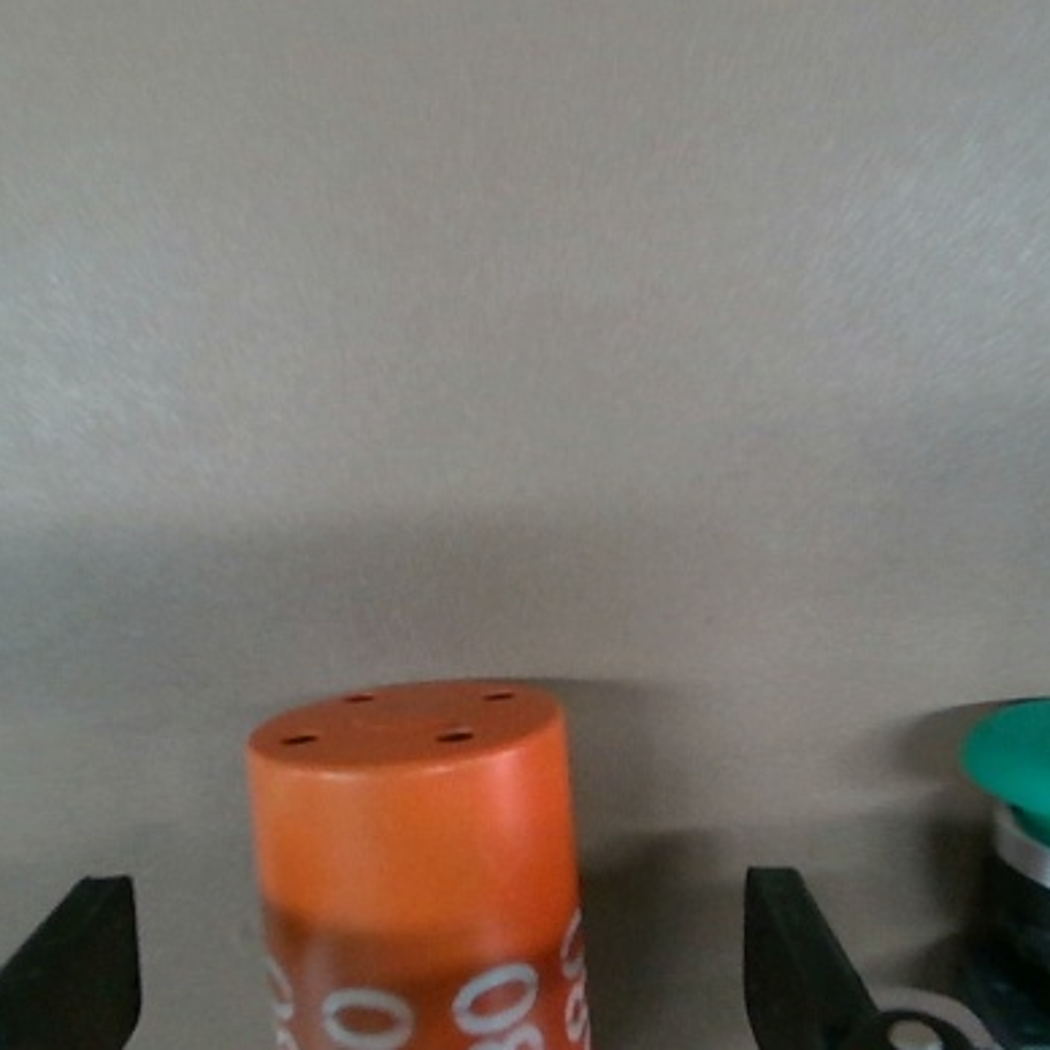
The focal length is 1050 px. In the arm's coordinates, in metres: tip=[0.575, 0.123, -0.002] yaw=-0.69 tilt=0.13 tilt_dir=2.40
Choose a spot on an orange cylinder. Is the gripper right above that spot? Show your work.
Orange cylinder: pixel (415, 870)
Where the gripper would land: (446, 898)
Gap right in the image ≈ 0.004 m
Gap up in the image ≈ 0.020 m
Image right, in the arm's axes = (cos(yaw), sin(yaw)) = (cos(-0.69), sin(-0.69)) = (0.771, -0.637)
Image up, in the arm's axes = (-sin(yaw), cos(yaw)) = (0.637, 0.771)
Move = gap right × image right + gap up × image up = 0.004 × (0.771, -0.637) + 0.020 × (0.637, 0.771) = (0.016, 0.013) m
New position = tip + move = (0.575, 0.123) + (0.016, 0.013) = (0.591, 0.136) m
Distance to move = √(0.016² + 0.013²) = 0.021 m
Lined up (within 0.02 m)? 0.021 ≥ 0.02, so no
